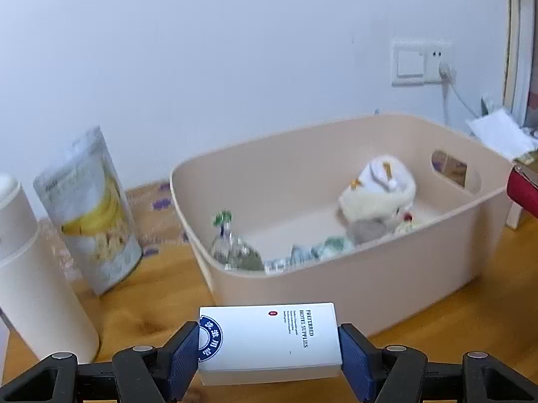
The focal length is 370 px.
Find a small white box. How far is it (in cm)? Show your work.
Position in the image: (272, 345)
Edge pixels: (268, 305), (270, 382)
Apparent span = √((270 − 268)² + (382 − 305)²) = 77 px
Physical span ≈ 3.2 cm
Distance = focal length × physical span ÷ apparent span = 370 × 3.2 ÷ 77 = 15.4 cm
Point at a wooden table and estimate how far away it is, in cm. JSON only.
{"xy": [521, 340], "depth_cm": 27.5}
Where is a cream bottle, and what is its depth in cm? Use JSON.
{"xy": [23, 275], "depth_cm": 22.9}
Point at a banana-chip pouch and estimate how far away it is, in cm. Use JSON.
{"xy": [92, 215], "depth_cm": 35.9}
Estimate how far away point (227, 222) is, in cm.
34.3
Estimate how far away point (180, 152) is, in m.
0.586
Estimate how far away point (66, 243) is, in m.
0.335
